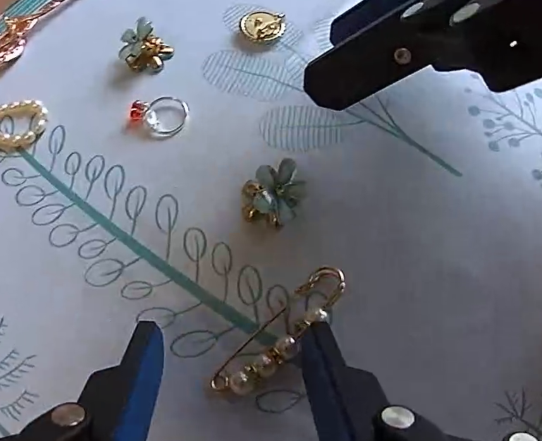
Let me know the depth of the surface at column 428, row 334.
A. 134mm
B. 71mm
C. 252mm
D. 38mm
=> A
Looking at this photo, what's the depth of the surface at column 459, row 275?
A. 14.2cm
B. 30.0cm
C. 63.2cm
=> A
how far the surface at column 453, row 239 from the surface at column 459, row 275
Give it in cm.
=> 1.3cm
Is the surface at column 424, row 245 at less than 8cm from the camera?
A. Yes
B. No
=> B
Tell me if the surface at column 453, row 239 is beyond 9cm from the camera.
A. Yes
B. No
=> A
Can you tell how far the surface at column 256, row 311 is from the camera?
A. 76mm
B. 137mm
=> B
